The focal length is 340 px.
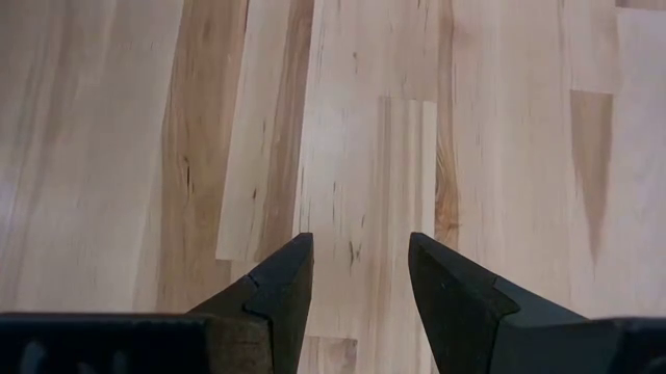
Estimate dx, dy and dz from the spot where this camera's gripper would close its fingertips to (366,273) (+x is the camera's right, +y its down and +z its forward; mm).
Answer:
(9, 32, 95)

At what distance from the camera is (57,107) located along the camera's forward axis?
21.0 cm

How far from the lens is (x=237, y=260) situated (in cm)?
20.1

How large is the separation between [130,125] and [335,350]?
187mm

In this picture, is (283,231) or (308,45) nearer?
(283,231)

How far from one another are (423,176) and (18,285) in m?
0.25

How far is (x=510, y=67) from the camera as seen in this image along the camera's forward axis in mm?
234

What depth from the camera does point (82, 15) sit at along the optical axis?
0.725 feet

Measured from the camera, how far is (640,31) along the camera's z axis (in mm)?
245

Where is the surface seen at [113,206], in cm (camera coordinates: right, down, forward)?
(-13.4, 1.0, 20.2)

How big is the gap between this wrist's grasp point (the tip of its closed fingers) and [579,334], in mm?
70

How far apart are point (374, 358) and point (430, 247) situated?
5.22 inches

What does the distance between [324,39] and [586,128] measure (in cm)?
19.0

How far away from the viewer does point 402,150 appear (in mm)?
219

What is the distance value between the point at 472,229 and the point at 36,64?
297 millimetres

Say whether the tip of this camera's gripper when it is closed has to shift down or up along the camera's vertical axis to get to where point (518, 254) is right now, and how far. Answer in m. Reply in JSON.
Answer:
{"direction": "down", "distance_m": 0.021}

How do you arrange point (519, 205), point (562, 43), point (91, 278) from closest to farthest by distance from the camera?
point (91, 278) < point (519, 205) < point (562, 43)

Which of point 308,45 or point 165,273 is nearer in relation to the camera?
point 165,273

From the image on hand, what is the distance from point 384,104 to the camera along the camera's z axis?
0.22 meters

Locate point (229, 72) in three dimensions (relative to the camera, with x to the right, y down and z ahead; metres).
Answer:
(-0.070, -0.078, 0.221)

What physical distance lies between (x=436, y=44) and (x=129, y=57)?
8.11 inches

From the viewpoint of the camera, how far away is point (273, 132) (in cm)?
21.6

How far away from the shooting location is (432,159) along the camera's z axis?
21.9cm

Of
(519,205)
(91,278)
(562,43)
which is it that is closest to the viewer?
(91,278)

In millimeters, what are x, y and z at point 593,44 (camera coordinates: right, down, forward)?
(187, -106, 241)

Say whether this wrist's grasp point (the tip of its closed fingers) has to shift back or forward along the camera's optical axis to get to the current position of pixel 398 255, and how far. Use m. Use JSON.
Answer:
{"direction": "forward", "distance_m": 0.098}
